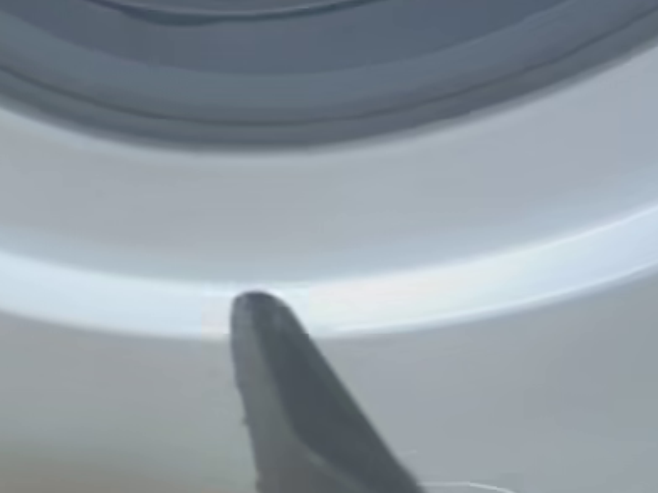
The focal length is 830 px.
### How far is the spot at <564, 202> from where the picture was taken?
Around 32.6 centimetres.

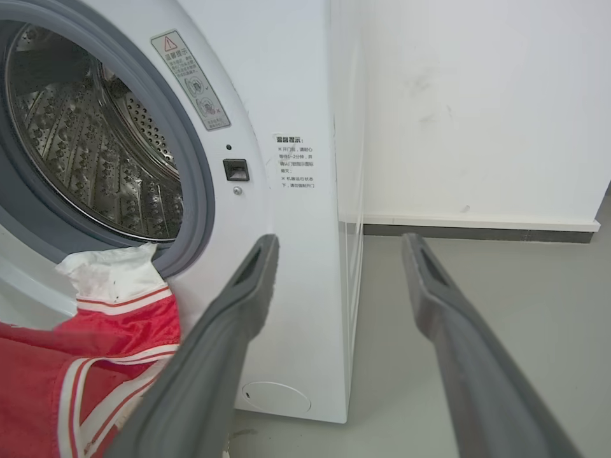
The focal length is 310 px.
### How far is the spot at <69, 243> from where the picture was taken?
Around 46.6 centimetres.

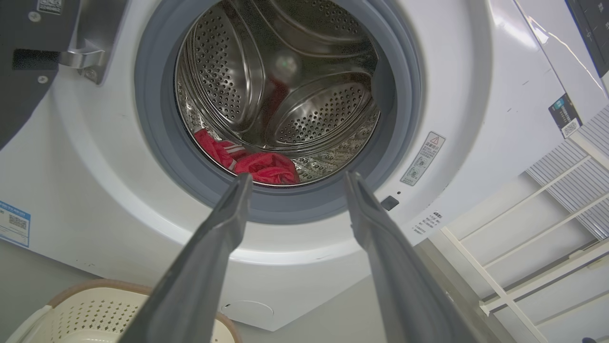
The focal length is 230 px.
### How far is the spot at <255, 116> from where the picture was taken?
Around 69.5 centimetres.

